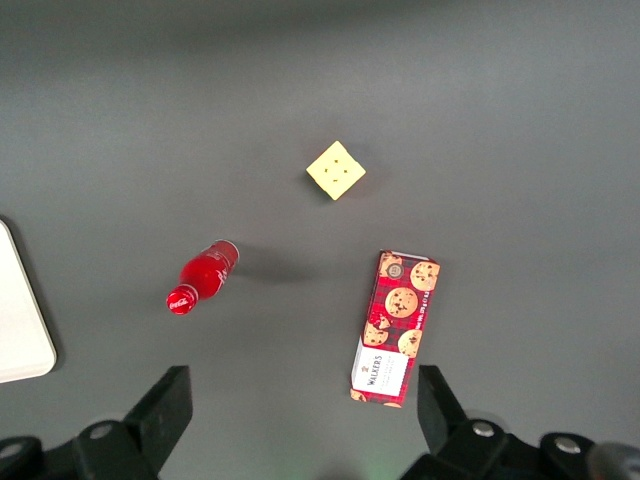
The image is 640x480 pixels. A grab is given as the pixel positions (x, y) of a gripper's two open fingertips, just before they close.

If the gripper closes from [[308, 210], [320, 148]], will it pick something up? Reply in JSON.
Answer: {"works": false, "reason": "slips"}

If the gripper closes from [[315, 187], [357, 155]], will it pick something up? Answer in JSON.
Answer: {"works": true}

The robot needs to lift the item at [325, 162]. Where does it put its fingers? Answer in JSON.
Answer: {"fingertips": [[314, 189], [354, 151]]}

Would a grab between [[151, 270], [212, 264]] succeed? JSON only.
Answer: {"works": false, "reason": "misses"}

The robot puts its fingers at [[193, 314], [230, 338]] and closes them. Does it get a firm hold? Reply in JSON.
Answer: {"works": false, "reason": "misses"}

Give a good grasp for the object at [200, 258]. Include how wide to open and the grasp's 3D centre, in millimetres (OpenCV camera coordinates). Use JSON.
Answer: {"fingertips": [[174, 274], [209, 303]], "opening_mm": 50, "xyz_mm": [-150, 55, 433]}

